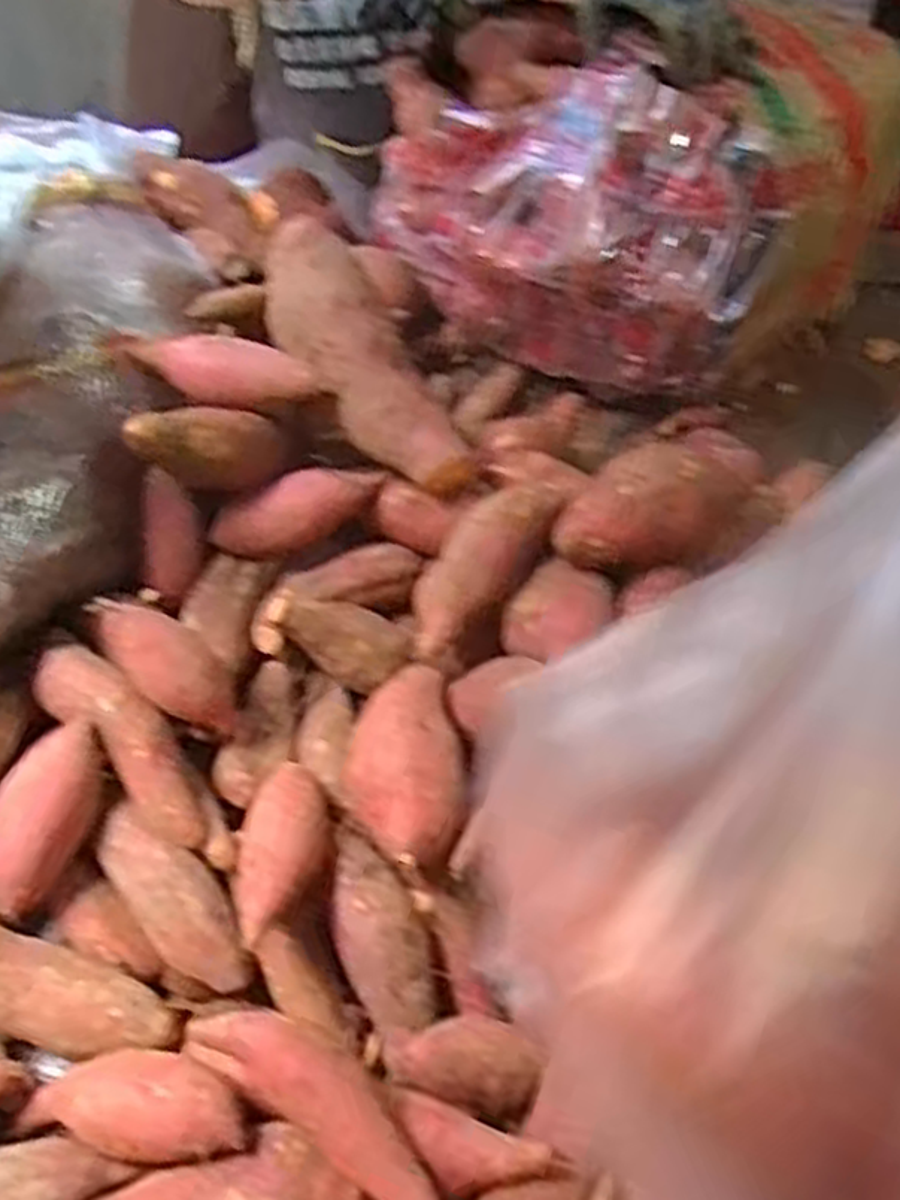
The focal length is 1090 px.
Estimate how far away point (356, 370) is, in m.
0.749
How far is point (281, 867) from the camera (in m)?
0.622
